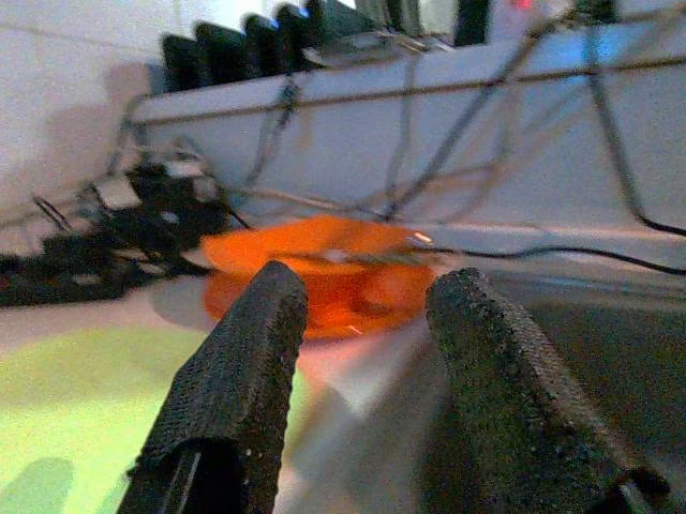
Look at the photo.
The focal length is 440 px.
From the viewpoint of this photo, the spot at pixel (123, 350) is 32.4 centimeters away.
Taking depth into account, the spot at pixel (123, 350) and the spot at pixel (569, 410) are 33.2 centimeters apart.
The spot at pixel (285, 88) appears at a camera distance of 57.1 centimeters.
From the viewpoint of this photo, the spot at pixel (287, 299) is 8.8 centimeters away.
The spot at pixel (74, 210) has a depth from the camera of 69.6 centimeters.
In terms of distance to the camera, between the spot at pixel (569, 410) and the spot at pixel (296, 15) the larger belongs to the spot at pixel (296, 15).
